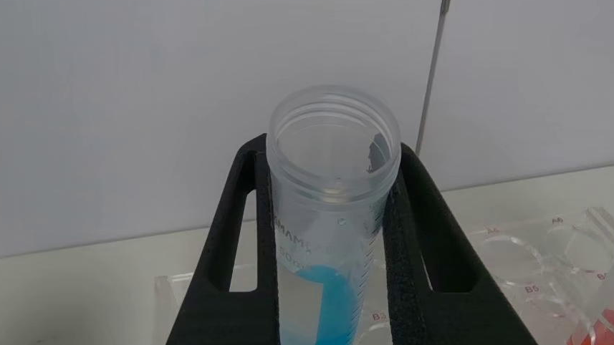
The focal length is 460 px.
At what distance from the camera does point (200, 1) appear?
0.236 meters
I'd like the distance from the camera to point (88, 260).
0.331 meters
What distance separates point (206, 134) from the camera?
0.290 meters
